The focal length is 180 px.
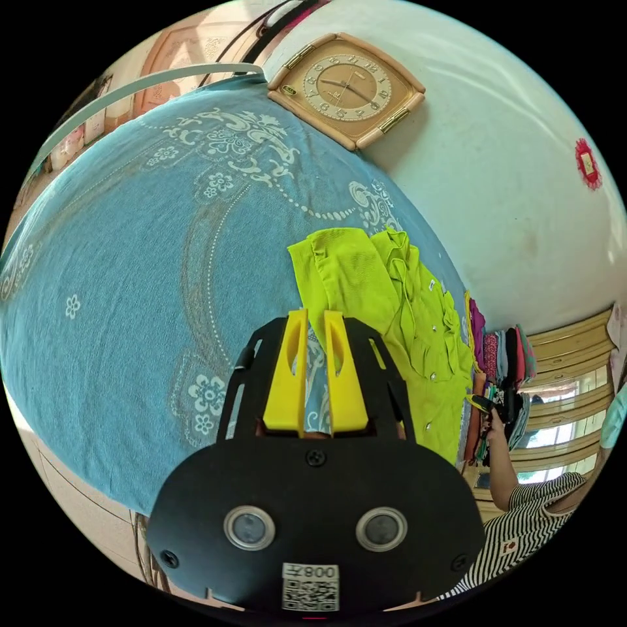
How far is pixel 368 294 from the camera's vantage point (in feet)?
0.939

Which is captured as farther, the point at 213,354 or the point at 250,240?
the point at 250,240

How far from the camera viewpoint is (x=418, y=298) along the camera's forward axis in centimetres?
43.5

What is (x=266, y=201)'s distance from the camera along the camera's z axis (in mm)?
244

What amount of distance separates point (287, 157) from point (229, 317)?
1.142ft

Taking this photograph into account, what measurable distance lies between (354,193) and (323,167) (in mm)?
100

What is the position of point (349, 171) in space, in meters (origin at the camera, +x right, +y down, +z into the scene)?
(0.096, -0.409, 0.408)

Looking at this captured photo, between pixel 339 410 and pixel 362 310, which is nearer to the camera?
pixel 339 410

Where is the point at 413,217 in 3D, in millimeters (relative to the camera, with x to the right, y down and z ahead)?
(384, -393, 591)

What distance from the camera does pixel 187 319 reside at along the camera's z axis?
0.162 m

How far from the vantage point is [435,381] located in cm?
43.5

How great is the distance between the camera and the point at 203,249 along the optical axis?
0.599 ft

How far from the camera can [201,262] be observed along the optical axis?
180mm

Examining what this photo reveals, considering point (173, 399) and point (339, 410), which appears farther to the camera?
point (173, 399)

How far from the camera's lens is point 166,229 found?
0.515ft

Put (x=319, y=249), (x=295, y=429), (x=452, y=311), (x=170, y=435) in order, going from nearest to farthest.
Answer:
(x=295, y=429), (x=170, y=435), (x=319, y=249), (x=452, y=311)

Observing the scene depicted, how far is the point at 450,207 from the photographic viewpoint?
0.594 m

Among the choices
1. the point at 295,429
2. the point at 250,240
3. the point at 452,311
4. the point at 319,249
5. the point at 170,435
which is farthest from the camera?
the point at 452,311

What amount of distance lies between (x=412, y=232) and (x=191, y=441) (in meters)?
0.748

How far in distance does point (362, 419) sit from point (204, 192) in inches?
11.78

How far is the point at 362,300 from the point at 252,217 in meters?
0.204

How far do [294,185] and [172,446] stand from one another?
41.7 centimetres

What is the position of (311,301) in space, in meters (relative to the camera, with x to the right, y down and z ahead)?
(-0.004, -0.023, 0.244)
